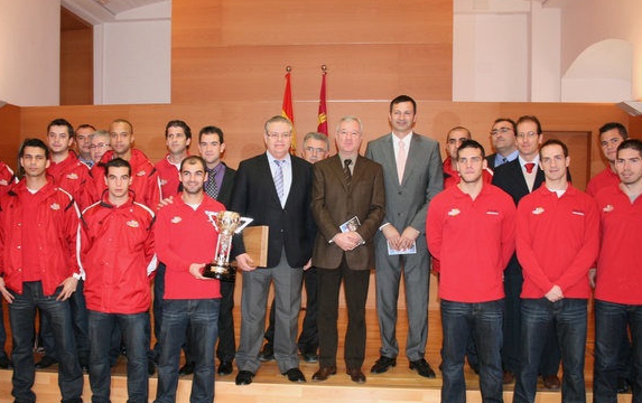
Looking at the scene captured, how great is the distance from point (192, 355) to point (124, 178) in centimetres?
127

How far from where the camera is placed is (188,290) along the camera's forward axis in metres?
3.32

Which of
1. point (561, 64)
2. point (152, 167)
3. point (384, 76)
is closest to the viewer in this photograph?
point (152, 167)

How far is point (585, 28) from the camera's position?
8.56 metres

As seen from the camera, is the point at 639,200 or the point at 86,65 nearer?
the point at 639,200

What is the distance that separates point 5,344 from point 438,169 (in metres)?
3.35

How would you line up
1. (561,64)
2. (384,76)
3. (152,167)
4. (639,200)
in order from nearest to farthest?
(639,200)
(152,167)
(384,76)
(561,64)

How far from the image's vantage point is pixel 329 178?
3.67 m

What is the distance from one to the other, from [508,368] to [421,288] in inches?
29.2

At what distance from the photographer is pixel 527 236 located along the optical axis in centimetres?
328

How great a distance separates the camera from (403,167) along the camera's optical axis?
385cm

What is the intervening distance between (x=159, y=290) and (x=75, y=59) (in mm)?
7844

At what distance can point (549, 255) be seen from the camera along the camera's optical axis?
10.6 ft

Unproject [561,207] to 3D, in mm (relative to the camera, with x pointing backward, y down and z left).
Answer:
(-3247, 33, -1293)

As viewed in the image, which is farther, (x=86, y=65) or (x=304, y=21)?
(x=86, y=65)

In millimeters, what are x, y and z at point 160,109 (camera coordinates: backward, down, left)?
(-6466, -1027, 1780)

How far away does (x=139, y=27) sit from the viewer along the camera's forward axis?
1026 cm

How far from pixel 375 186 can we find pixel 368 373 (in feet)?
3.94

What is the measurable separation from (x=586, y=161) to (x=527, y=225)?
12.8 ft

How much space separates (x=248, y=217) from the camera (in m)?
3.66

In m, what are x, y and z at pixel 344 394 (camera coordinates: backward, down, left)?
(-3.59, 1.18, -0.14)

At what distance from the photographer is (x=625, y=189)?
131 inches

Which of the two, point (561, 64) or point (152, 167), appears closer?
point (152, 167)
